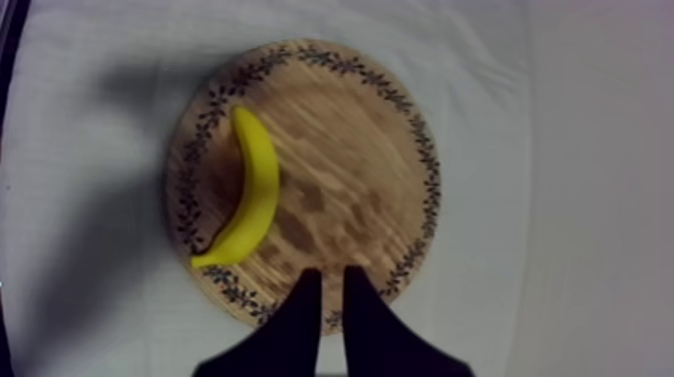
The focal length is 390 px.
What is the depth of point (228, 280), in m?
0.339
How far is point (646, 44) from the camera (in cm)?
39.8
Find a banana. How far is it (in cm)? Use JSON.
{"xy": [251, 191], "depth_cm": 32.3}
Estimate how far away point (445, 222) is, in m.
0.473
